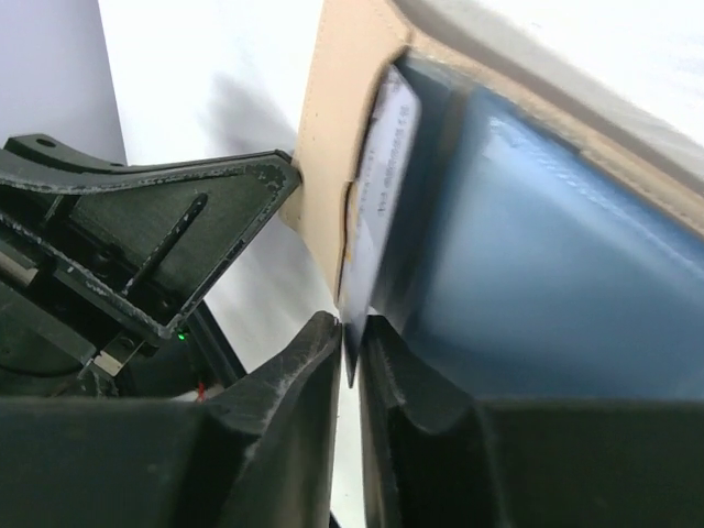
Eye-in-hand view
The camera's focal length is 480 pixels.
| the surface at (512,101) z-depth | 0.098m |
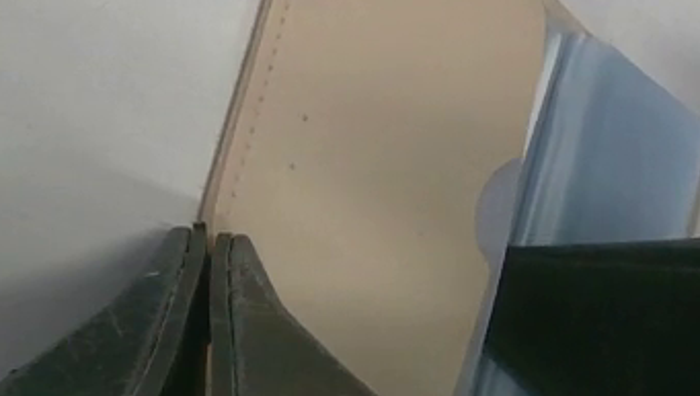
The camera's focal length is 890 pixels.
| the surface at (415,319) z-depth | 0.187m |
